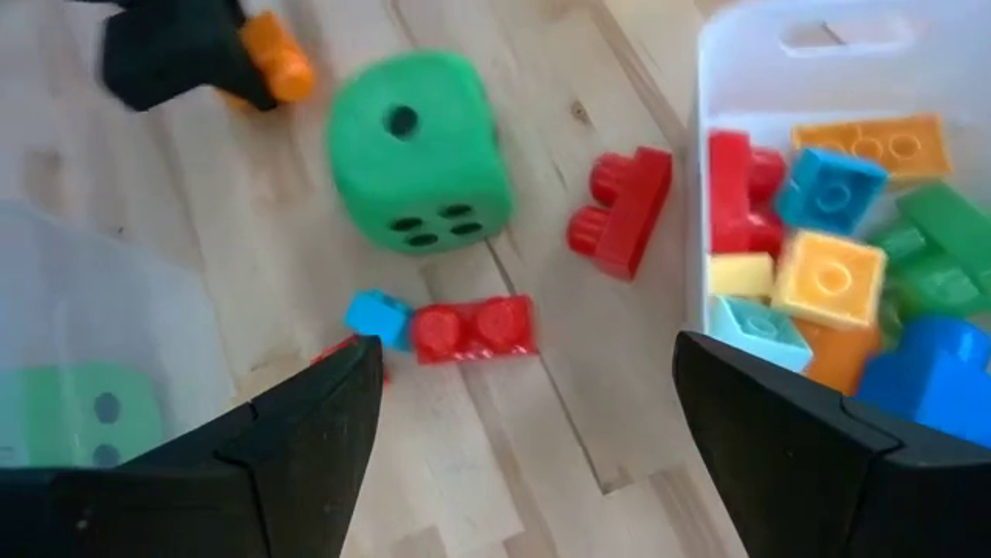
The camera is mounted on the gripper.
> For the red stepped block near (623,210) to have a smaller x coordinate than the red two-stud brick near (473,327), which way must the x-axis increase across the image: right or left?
left
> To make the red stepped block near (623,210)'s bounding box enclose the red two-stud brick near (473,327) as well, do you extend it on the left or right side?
left
